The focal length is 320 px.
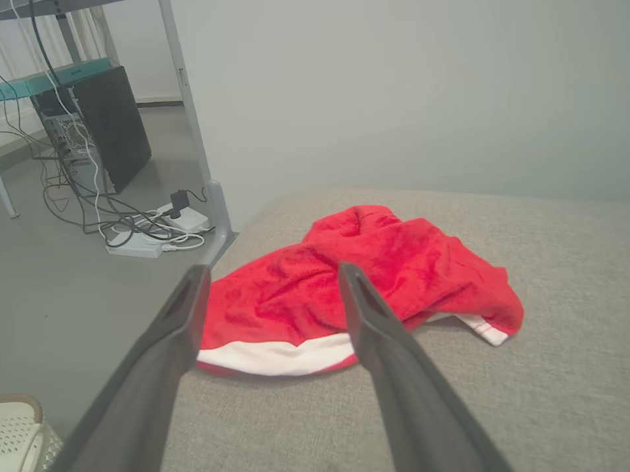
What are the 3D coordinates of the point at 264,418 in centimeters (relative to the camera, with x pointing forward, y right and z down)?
(20.4, -3.3, 12.1)

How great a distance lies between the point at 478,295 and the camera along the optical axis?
9.44 inches

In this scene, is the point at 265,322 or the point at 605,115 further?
the point at 605,115

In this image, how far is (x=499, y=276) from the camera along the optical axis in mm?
262

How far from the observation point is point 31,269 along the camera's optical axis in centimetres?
105.3

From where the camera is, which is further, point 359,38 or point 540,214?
point 359,38

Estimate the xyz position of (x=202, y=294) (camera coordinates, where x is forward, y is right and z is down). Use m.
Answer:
(0.086, -0.031, 0.016)

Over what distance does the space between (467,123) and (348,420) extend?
0.61 m

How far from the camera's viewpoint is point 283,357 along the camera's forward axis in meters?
0.22

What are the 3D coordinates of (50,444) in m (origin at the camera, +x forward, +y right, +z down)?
(0.451, -0.429, 0.341)

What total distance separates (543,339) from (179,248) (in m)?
1.06

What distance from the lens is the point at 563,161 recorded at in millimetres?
641

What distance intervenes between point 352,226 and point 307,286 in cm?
8.2

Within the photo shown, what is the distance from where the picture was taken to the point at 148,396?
0.185ft

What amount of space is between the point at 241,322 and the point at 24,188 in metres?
2.17

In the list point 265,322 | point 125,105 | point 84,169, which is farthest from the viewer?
point 125,105

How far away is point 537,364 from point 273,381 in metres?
0.18

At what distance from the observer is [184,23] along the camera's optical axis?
25.34 inches

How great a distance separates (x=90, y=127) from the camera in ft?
4.17

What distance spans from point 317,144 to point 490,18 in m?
0.36

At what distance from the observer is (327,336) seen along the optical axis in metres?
0.24

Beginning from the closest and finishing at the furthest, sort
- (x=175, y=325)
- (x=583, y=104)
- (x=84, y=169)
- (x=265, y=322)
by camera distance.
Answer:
(x=175, y=325)
(x=265, y=322)
(x=583, y=104)
(x=84, y=169)

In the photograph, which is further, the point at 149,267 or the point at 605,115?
the point at 149,267
